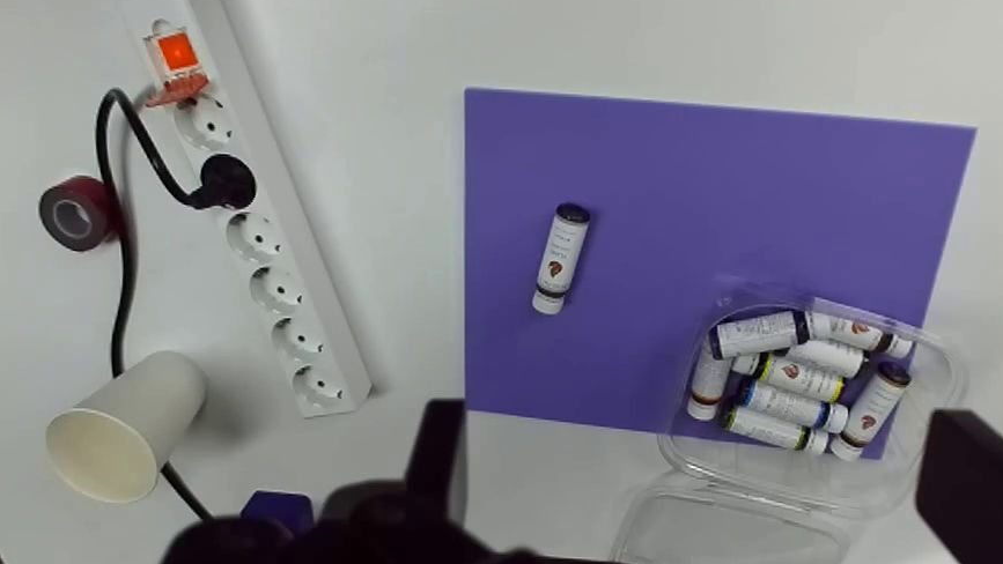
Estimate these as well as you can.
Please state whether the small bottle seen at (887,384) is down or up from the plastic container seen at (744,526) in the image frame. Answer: up
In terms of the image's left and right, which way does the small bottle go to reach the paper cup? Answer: left
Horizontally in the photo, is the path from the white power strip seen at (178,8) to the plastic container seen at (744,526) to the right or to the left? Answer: right
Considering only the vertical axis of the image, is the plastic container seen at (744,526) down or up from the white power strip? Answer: down
